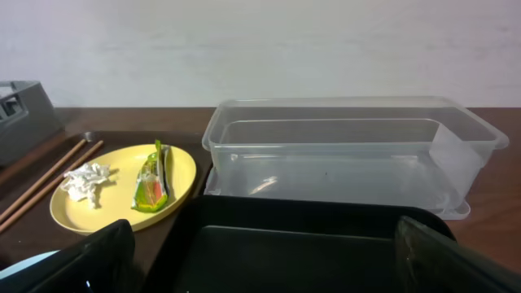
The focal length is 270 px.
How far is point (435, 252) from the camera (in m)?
0.07
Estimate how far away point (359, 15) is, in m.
0.50
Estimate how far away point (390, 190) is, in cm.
35.0
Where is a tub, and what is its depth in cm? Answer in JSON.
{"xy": [342, 150], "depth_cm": 34.2}
